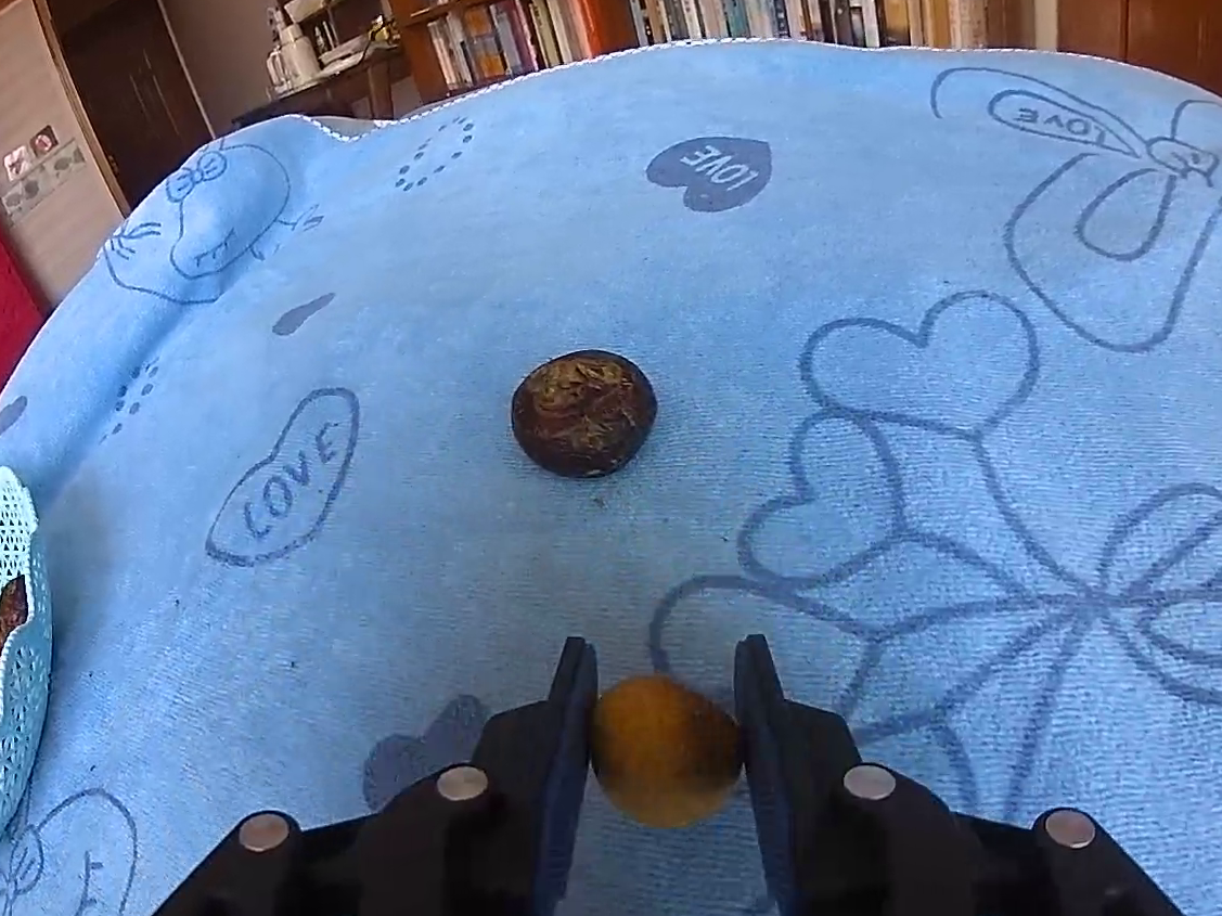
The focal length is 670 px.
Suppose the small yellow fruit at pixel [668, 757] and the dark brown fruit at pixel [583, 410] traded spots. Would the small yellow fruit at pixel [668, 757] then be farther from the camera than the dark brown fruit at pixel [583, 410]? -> yes
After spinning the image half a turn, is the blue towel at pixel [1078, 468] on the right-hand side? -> no
